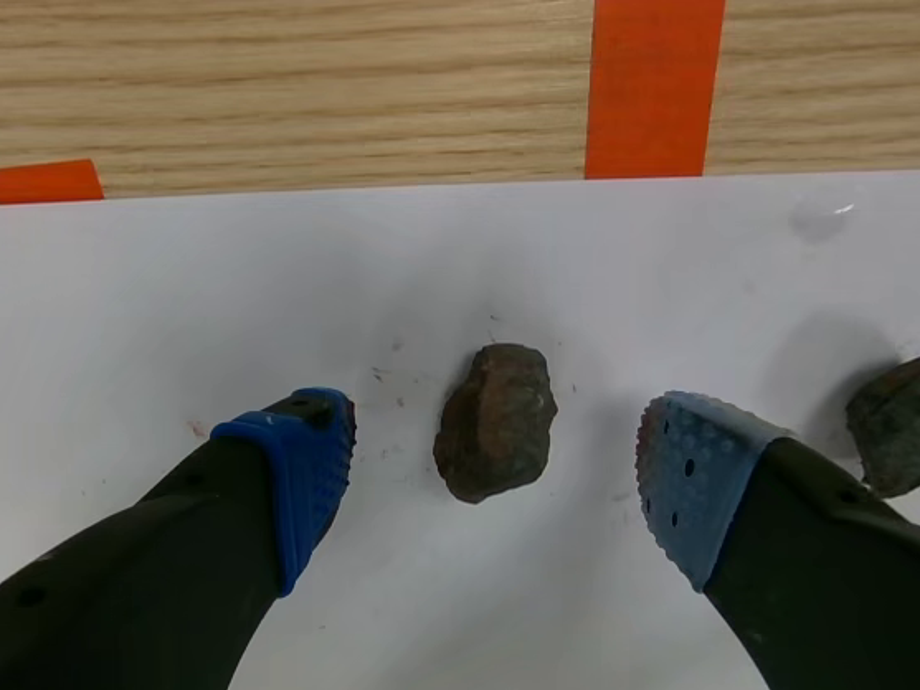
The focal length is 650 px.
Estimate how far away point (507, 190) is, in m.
0.11
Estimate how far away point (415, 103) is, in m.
0.11
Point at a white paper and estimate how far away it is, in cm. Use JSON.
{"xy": [385, 281], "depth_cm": 12.0}
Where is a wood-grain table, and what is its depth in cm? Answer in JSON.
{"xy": [303, 83], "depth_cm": 10.6}
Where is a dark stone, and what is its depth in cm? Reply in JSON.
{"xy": [901, 423], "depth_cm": 11.4}
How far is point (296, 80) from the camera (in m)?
0.11
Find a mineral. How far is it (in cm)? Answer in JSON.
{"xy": [496, 421], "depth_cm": 11.2}
